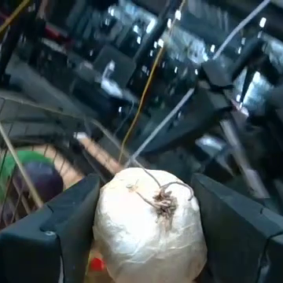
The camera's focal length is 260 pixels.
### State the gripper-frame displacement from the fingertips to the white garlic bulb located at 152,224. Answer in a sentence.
The move that takes the tool tip to the white garlic bulb located at 152,224, in its own frame, is 0.1cm right, 0.3cm down and 2.0cm back.

